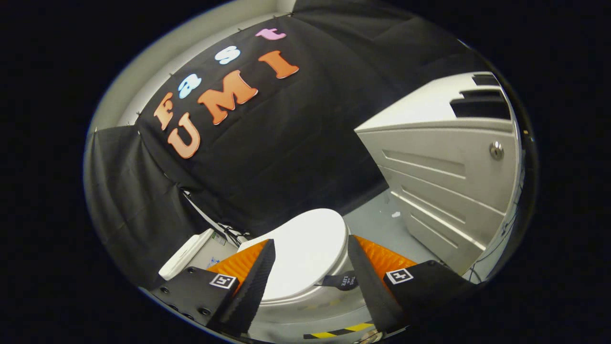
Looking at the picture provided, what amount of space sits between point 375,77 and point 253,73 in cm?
90.5

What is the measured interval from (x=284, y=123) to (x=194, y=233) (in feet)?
4.43

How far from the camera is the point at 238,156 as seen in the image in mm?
1111

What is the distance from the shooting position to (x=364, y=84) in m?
0.89

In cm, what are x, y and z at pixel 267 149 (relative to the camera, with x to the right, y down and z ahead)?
(-31.7, -20.9, 109.4)

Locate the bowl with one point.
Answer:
(305, 310)

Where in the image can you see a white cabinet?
(444, 177)

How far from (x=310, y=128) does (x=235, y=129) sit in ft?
1.85

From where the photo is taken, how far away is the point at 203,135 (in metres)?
0.99

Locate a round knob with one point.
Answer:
(496, 150)

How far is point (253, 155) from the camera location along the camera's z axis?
1.11 m

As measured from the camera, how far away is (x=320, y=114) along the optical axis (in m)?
1.00

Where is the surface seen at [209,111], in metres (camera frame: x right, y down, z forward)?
(-0.779, -0.558, 0.900)

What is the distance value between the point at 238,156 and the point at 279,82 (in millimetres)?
714

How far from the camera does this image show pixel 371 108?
3.243 feet

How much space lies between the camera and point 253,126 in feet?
3.32

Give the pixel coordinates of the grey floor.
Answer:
(382, 224)

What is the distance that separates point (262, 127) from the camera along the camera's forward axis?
3.352 feet
